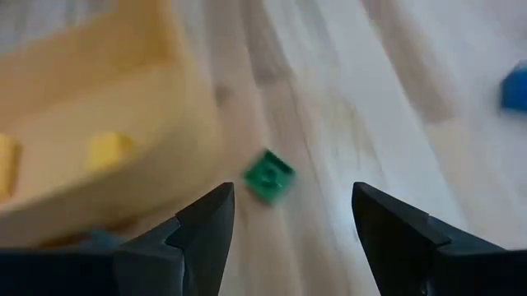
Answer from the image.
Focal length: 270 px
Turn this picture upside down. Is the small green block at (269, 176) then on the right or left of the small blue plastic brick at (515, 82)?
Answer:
right
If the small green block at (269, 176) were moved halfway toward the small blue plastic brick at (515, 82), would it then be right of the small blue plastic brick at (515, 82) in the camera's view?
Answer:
no
